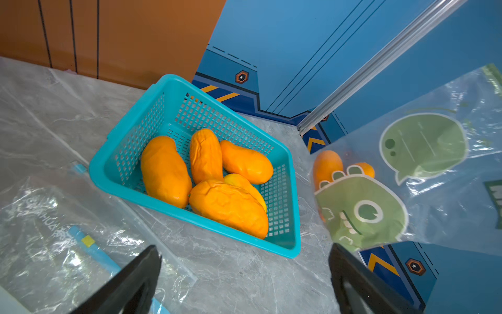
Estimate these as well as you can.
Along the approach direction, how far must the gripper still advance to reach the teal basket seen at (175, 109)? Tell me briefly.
Looks like 34 cm.
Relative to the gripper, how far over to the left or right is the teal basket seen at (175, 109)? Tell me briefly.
Roughly 16 cm left for the teal basket seen at (175, 109).
